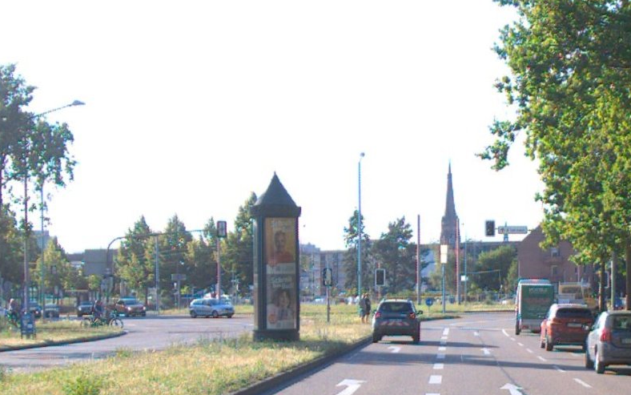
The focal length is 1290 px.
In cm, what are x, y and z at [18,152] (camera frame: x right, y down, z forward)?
(-1170, -163, 5262)

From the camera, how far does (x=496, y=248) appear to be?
254 feet

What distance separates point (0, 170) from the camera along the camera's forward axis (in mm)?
52609

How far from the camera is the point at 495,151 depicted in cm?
3518

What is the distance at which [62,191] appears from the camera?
5549 cm

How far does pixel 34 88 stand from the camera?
55.9 m

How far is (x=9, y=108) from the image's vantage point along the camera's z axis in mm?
54639

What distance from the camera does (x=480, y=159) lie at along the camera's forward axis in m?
35.2

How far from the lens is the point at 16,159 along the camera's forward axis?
55725mm

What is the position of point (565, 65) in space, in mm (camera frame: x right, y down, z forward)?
(6729, -3382, 34637)

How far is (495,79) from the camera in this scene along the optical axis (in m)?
30.9

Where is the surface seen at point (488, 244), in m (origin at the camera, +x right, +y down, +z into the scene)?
(10.29, 2.65, 76.71)

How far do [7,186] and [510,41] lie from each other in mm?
30476
